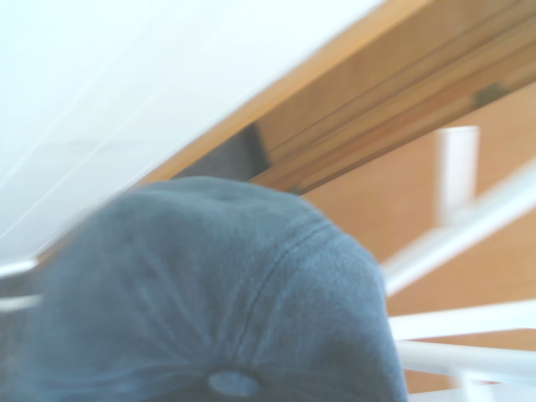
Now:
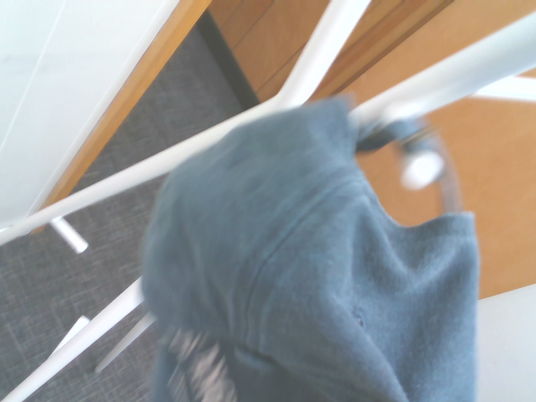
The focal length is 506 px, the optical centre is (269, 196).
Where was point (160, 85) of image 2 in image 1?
hidden
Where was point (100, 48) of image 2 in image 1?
[158, 135]
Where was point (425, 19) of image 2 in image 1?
[444, 121]
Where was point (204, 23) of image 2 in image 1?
hidden
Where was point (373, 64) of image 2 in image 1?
[387, 152]
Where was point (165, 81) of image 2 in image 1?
hidden
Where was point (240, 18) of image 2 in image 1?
hidden
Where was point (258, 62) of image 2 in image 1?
[275, 124]
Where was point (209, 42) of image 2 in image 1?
hidden
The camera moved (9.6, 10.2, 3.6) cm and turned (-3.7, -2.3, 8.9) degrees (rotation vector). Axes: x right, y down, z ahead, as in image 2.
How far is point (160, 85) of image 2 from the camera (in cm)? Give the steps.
Same point in image 1: hidden, so can't triangulate
Estimated depth ≈ 206.2 cm
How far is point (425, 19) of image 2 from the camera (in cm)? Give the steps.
Same point in image 1: (444, 121)
Lens distortion: small
Corrected for the turn = (444, 121) rotated by (3.7, 2.3, -8.9) degrees = (453, 57)
Parallax in y = 57 - 19 = 38 px
Pixels from centre = 57 - 196 = -139 px
Depth = (focal length × move down - pixels from centre × move ahead) / parallax = (506 × 10.2 - (-139) × 3.6) / 38 = (5161.2 - (-500.4)) / 38 = 5661.6 / 38 = 149.0 cm
